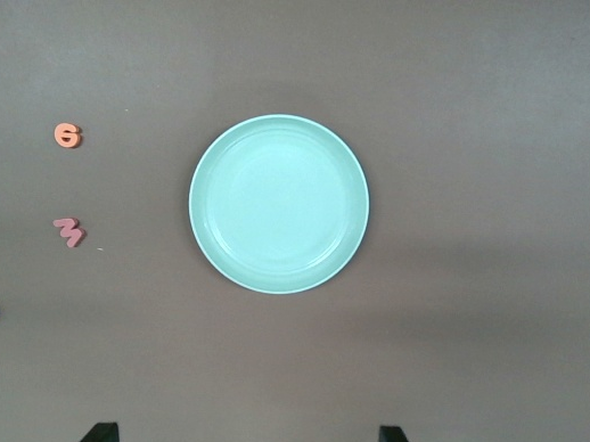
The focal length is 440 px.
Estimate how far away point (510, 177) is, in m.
0.498
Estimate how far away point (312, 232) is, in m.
0.515
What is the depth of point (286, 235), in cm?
51.6
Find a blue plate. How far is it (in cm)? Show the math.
Location: (277, 204)
Endpoints: (189, 204), (368, 204)
Span in pixels = 368 - 189 = 179 px
True span ≈ 19.8 cm
Distance = focal length * true span / span in pixels = 440 * 19.8 / 179 = 48.7 cm
